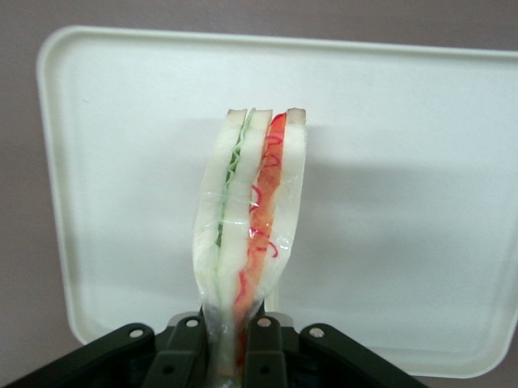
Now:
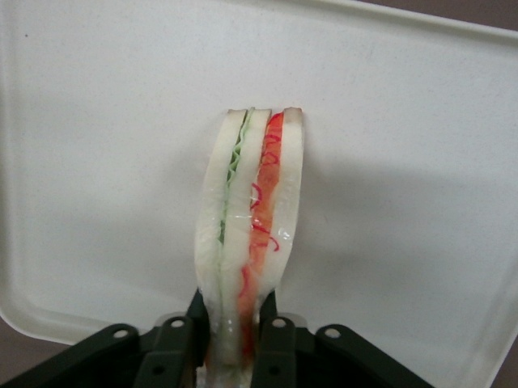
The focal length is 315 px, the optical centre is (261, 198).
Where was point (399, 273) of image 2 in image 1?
[415, 256]
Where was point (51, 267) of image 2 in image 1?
[115, 290]
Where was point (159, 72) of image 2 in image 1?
[196, 114]
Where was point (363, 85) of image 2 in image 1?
[366, 104]
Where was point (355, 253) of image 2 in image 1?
[376, 243]
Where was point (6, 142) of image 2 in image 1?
[71, 188]
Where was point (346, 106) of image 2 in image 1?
[354, 123]
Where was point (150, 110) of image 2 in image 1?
[191, 146]
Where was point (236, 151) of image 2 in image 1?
moved
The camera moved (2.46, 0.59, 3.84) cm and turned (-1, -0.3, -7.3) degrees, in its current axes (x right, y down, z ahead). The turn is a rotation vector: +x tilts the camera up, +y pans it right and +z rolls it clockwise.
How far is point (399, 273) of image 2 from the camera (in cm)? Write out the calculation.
Same point in image 1: (415, 256)
Lens distortion: small
With the camera's turn undone = (415, 256) rotated by (1, 0.3, 7.3) degrees = (408, 270)
Parallax in x = 408 - 399 = 9 px, too small to triangulate
Depth ~ 22.0 cm
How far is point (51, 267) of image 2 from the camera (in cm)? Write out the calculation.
Same point in image 1: (115, 290)
Lens distortion: small
With the camera's turn undone = (115, 290) rotated by (1, 0.3, 7.3) degrees = (108, 265)
Parallax in x = 108 - 51 = 57 px
Pixels from centre = 108 - 261 = -153 px
Depth = (focal length * move right - pixels from centre * move ahead) / parallax = (315 * 2.46 - (-153) * 3.84) / 57 = (774.9 - (-587.52)) / 57 = 1362.42 / 57 = 23.9 cm
